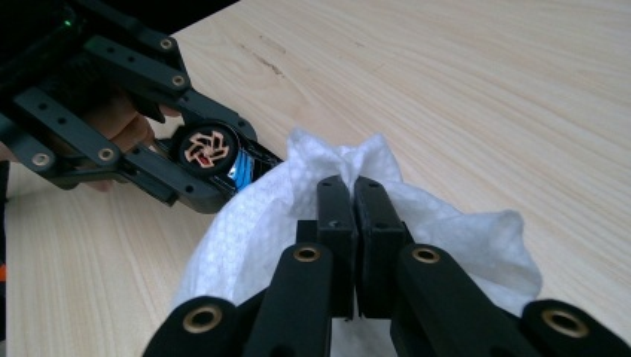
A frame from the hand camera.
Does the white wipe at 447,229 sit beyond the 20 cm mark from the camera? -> No.
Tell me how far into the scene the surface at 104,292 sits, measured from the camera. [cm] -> Somewhere near 20.3 cm.
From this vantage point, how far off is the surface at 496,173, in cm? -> That's 20.1 cm.
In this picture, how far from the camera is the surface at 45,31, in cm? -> Roughly 13.9 cm from the viewpoint.
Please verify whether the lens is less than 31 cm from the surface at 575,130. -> Yes.
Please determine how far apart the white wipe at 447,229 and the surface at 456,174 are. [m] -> It comes to 0.120 m.
